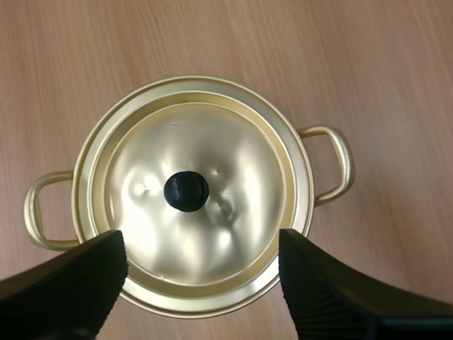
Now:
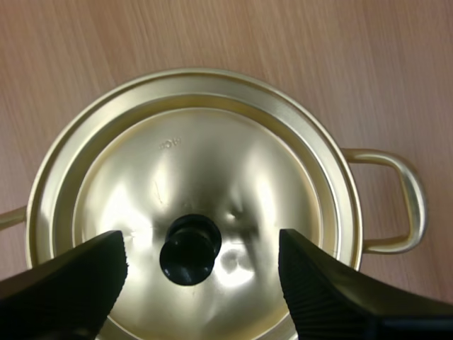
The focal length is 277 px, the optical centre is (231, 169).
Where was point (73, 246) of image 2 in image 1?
[102, 202]
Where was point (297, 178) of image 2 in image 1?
[265, 151]
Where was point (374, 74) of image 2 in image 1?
[332, 87]
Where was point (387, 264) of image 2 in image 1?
[353, 238]
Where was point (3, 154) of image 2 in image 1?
[49, 149]
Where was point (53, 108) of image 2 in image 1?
[89, 114]
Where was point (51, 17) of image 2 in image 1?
[93, 51]
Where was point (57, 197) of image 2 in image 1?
[94, 164]
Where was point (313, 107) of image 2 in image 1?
[285, 112]
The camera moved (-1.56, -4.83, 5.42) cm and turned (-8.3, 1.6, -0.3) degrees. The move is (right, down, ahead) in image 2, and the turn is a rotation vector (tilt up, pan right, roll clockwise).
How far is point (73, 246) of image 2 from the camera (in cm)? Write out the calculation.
Match in image 1: (102, 202)
Lens distortion: small
Corrected for the turn = (102, 202) rotated by (8.3, -1.6, 0.3) degrees = (93, 161)
Shift in y = 161 − 246 = -85 px
Pixels from centre = 161 − 169 = -8 px
Depth = (focal length × move down − pixels from centre × move ahead) ÷ shift = (277 × (-4.83) − (-8) × 5.42) ÷ (-85) = (-1337.91 − (-43.36)) ÷ (-85) = -1294.55 ÷ (-85) = 15.2 cm
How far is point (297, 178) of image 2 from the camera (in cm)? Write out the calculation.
Match in image 1: (265, 151)
Lens distortion: small
Corrected for the turn = (265, 151) rotated by (8.3, -1.6, 0.3) degrees = (258, 110)
Shift in y = 110 − 178 = -68 px
Pixels from centre = 110 − 169 = -59 px
Depth = (focal length × move down − pixels from centre × move ahead) ÷ shift = (277 × (-4.83) − (-59) × 5.42) ÷ (-68) = (-1337.91 − (-319.78)) ÷ (-68) = -1018.13 ÷ (-68) = 15.0 cm
